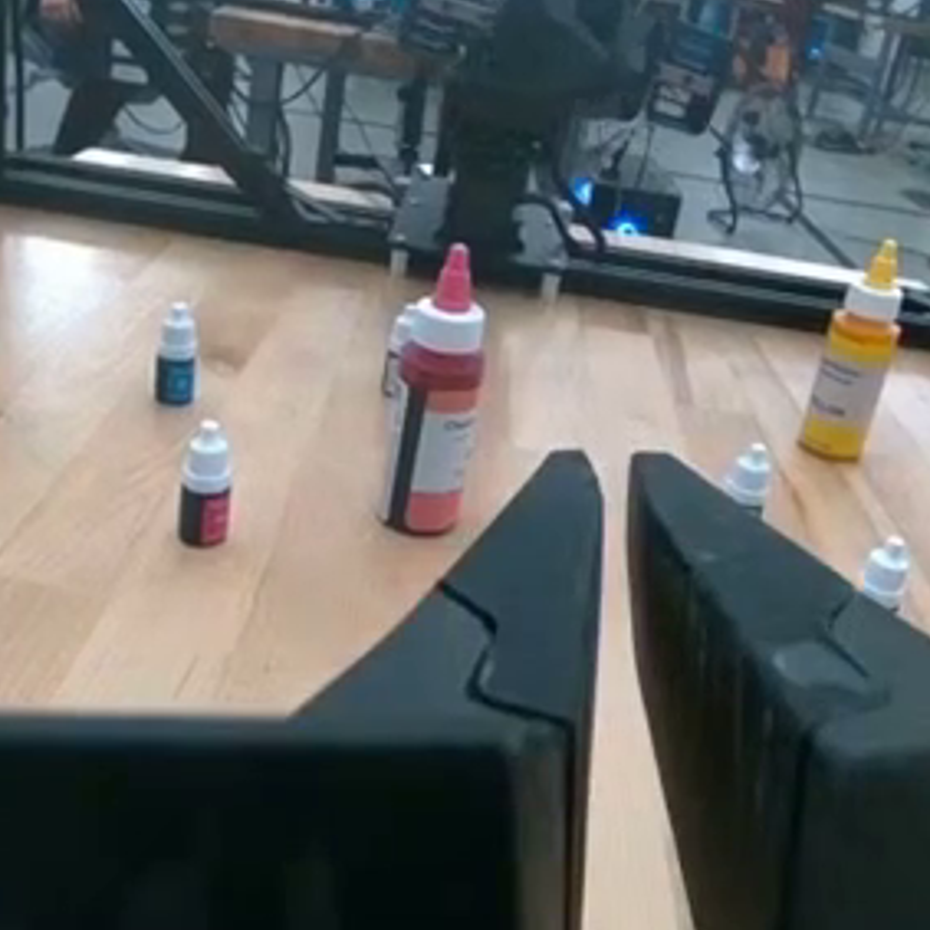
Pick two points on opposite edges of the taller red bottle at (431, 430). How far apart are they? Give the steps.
Physical size ≈ 12.0 cm
Edges: (417, 534), (458, 248)
Size in the image = √((458 - 417)² + (534 - 248)²) = 289 px
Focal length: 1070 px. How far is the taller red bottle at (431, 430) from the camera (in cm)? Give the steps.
Depth = focal length · physical size / size in the image = 1070 · 12.0 / 289 = 44.4 cm
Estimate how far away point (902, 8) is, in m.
4.53
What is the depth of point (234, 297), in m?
0.67
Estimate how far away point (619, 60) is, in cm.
57.4
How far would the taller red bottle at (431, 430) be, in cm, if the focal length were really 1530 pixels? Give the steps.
Depth = focal length · physical size / size in the image = 1530 · 12.0 / 289 = 63.5 cm
